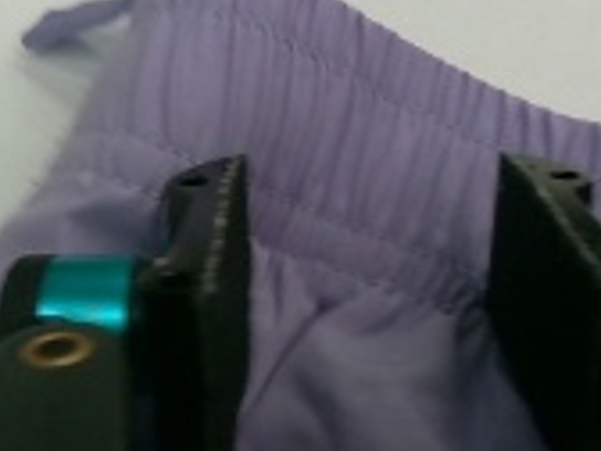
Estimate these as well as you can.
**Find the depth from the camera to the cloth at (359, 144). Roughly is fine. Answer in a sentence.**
The estimated depth of the cloth at (359, 144) from the camera is 5 in.

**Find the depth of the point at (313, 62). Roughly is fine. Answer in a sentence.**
The estimated depth of the point at (313, 62) from the camera is 5 in.

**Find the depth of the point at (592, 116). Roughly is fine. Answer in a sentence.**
The estimated depth of the point at (592, 116) from the camera is 6 in.

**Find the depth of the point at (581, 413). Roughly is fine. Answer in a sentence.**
The estimated depth of the point at (581, 413) from the camera is 3 in.

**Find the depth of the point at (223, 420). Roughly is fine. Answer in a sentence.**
The estimated depth of the point at (223, 420) from the camera is 3 in.

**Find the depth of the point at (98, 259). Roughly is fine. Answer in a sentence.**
The estimated depth of the point at (98, 259) from the camera is 3 in.

